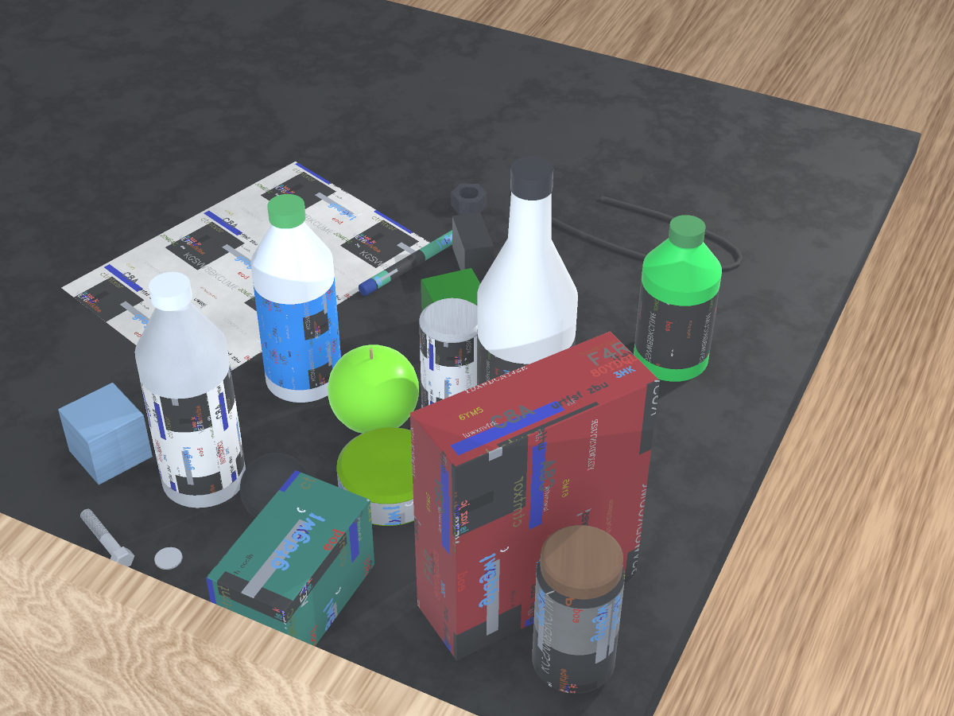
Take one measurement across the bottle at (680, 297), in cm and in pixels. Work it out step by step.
Actual size ≈ 6.6 cm
Endpoints: (640, 292), (716, 303)
Apparent size = √((716 - 640)² + (303 - 292)²) = 77 px
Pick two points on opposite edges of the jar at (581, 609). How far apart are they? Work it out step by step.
Actual size ≈ 5.9 cm
Endpoints: (534, 607), (620, 611)
Apparent size = √((620 - 534)² + (611 - 607)²) = 86 px
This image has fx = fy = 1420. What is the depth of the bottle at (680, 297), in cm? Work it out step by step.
Distance from the camera = focal length · actual size / apparent size = 1420 · 6.6 / 77 = 121.7 cm
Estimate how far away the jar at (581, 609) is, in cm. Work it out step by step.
Distance from the camera = focal length · actual size / apparent size = 1420 · 5.9 / 86 = 97.4 cm
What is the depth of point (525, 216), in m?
1.01
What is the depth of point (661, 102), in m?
1.62
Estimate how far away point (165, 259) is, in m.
1.41
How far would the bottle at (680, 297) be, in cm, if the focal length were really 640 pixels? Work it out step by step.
Distance from the camera = focal length · actual size / apparent size = 640 · 6.6 / 77 = 54.9 cm
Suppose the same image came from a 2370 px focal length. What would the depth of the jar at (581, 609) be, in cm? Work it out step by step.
Distance from the camera = focal length · actual size / apparent size = 2370 · 5.9 / 86 = 162.6 cm
